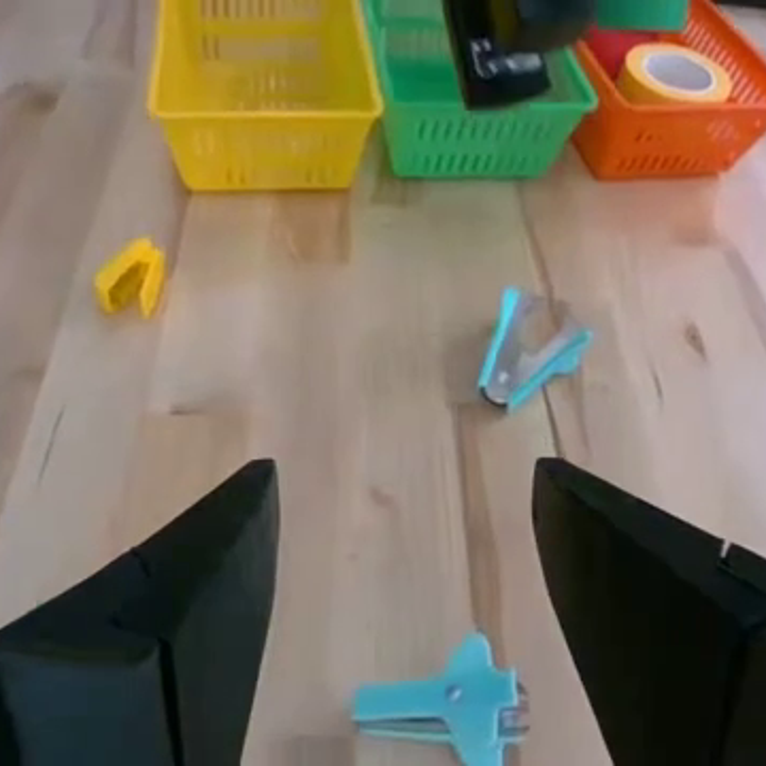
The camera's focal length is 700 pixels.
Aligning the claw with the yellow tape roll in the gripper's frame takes 6.5 inches to the right and 3.1 inches up.
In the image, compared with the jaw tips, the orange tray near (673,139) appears higher.
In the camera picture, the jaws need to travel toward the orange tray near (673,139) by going up.
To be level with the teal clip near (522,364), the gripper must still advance 7.6 inches.
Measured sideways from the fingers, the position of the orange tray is 6.4 inches to the right.
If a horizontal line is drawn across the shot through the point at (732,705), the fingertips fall above it.
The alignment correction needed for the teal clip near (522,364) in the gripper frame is 2.4 inches to the right and 1.8 inches down.
